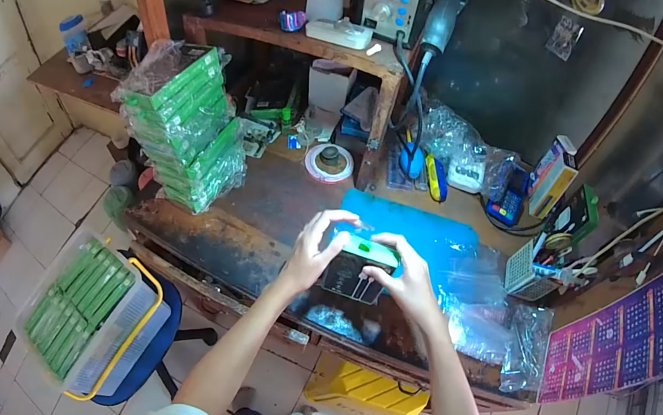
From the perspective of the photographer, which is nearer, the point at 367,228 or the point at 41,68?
the point at 367,228

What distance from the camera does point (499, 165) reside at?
2.050 feet

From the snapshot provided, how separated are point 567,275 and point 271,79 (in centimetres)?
82.0

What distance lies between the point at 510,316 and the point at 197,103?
705 millimetres

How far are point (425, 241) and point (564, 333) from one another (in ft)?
1.142

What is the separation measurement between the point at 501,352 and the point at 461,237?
0.820 feet

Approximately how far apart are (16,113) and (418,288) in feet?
7.528

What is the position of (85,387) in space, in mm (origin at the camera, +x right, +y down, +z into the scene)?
(-528, 402, 492)

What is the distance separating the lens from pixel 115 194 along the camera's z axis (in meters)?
1.185

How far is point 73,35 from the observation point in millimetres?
738

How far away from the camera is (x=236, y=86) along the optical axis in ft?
2.563

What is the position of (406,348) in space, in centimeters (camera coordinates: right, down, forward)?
(13.0, 24.1, 52.1)

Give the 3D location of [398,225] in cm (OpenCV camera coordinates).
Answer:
(13.3, 3.6, 64.9)

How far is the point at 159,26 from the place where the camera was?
446 millimetres

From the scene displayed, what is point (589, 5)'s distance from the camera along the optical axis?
0.362 meters

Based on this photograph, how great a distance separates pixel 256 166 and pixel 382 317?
0.399 meters

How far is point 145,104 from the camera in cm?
42.6

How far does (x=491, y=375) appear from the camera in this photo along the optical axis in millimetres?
508

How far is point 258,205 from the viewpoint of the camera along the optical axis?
2.124 feet

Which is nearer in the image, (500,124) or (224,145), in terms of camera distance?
(224,145)

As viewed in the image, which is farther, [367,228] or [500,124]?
[500,124]
